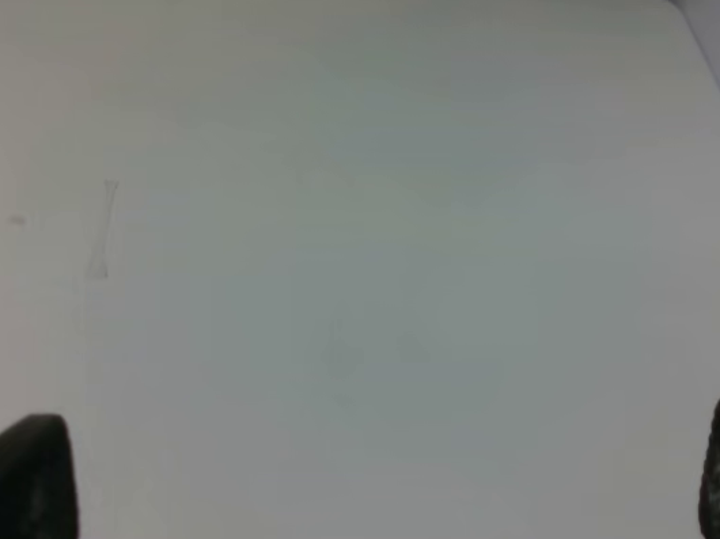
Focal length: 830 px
**Question:** What distance is the surface at (174, 535) from the camera at? Measure in cm.
**Answer:** 37.4 centimetres

**Question:** What is the depth value of the surface at (74, 230)? Measure in cm.
**Answer:** 48.3 centimetres

**Question:** In this picture, how far from the camera is the surface at (0, 280)? Measure in cm.
**Answer:** 45.5 centimetres

**Question:** Give me the depth of the surface at (29, 360). Measure in cm.
**Answer:** 42.5 centimetres

**Question:** The surface at (0, 280) to the surface at (334, 326), how far? Measure in cm.
**Answer:** 18.3 centimetres

**Question:** Is it the surface at (334, 326) or the surface at (590, 181) that's farther from the camera?
**Answer:** the surface at (590, 181)

**Question:** What distance separates the surface at (199, 371) from the camera? Measure in cm.
**Answer:** 42.9 centimetres

